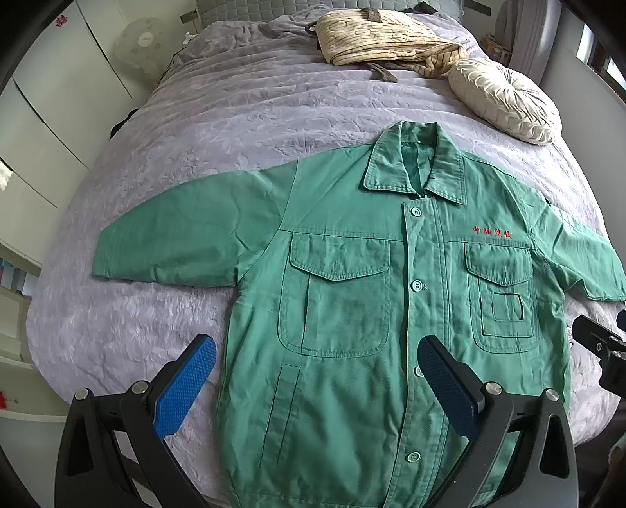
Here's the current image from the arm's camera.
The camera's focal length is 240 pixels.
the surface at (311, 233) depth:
362 millimeters
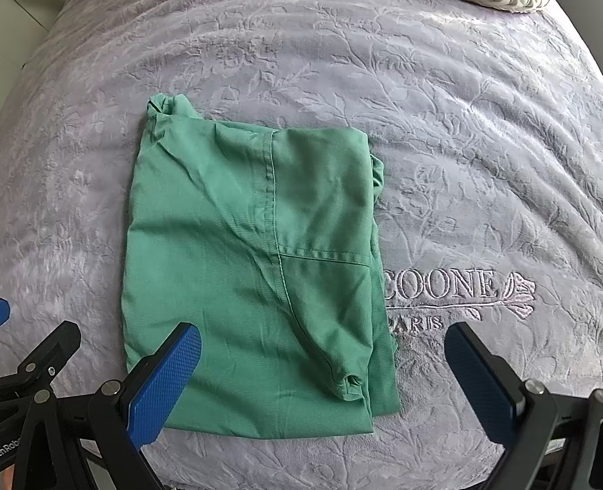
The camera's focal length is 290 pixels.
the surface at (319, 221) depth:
274 millimeters
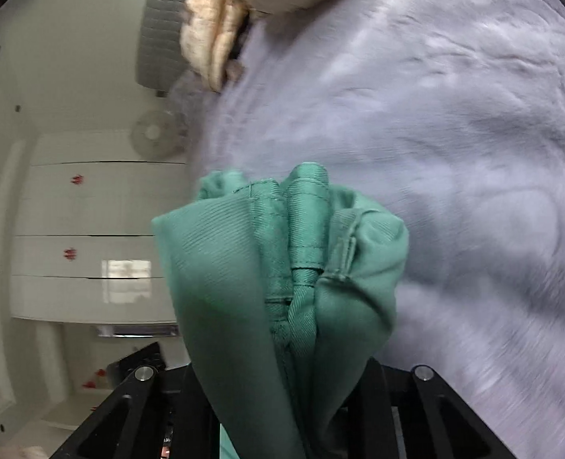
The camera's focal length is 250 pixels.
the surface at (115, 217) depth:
1906 millimeters
